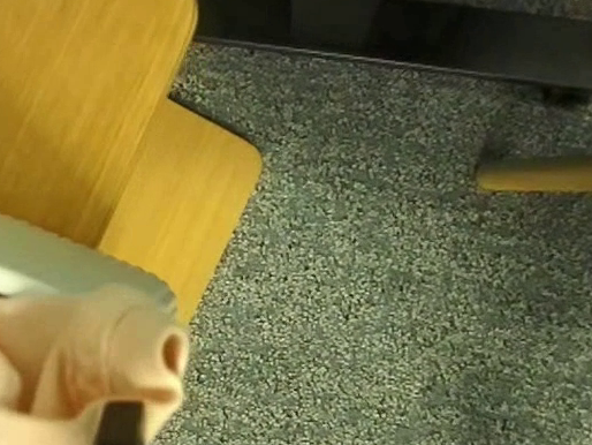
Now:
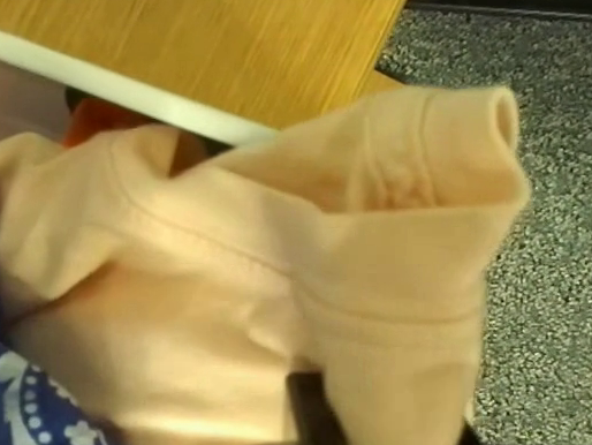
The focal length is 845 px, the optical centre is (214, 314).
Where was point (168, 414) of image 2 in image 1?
out of view
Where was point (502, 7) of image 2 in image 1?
[282, 45]
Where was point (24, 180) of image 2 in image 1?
out of view
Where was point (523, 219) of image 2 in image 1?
[306, 243]
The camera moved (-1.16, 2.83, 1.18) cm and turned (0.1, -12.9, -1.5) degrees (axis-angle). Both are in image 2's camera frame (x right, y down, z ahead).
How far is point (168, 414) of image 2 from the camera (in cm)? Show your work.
Match in image 1: out of view, so can't triangulate
Estimated depth: about 19.3 cm
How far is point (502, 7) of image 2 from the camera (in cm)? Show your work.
Match in image 1: (282, 45)
Lens distortion: small
With the camera's turn undone = (282, 45) rotated by (-0.1, 12.9, 1.5) degrees = (488, 39)
Disparity in y = 39 - 7 = 32 px
Pixels from centre = 39 - 314 = -275 px
Depth = (focal length * move down - pixels from centre * move ahead) / disparity = (845 * 2.83 - (-275) * 1.18) / 32 = (2391.35 - (-324.5)) / 32 = 2715.85 / 32 = 84.9 cm
